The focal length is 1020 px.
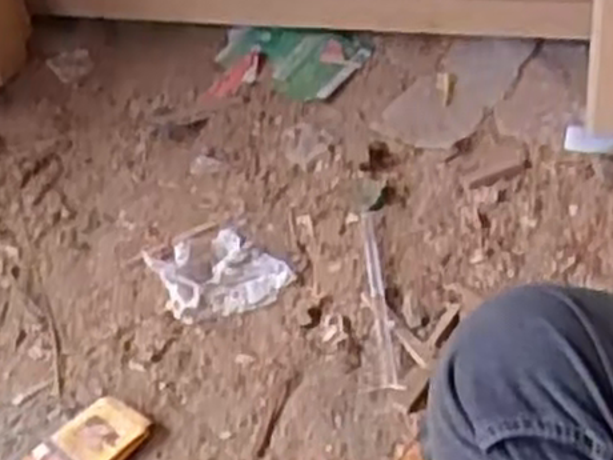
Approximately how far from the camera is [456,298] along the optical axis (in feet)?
2.81

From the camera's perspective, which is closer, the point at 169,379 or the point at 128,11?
the point at 169,379

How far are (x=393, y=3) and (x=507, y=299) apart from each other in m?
0.63

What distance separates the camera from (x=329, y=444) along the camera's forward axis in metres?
0.78

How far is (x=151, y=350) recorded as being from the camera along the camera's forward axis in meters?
0.87

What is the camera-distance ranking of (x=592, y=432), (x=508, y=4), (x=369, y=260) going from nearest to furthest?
(x=592, y=432) < (x=369, y=260) < (x=508, y=4)

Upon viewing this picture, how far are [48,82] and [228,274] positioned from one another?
0.38 m

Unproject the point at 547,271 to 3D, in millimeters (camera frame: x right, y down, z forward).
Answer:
(209, 36, 874)

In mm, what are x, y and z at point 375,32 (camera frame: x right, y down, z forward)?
(74, -213, 1098)

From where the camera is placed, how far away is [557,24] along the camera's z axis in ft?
3.42

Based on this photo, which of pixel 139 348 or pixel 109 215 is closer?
pixel 139 348

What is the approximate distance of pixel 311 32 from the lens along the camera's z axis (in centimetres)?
112.2

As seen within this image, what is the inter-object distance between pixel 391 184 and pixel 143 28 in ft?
1.28

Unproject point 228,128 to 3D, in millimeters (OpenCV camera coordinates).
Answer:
(-80, -105, 1062)

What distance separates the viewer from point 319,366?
0.84 metres

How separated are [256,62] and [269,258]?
293 mm

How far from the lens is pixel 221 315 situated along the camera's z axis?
34.74 inches

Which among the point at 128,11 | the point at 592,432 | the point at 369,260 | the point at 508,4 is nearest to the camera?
the point at 592,432

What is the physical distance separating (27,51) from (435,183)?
0.48m

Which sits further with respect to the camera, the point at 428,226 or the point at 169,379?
the point at 428,226

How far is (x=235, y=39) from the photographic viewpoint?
115.2cm

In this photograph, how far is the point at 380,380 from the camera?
0.81 m

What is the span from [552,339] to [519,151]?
52.0 centimetres
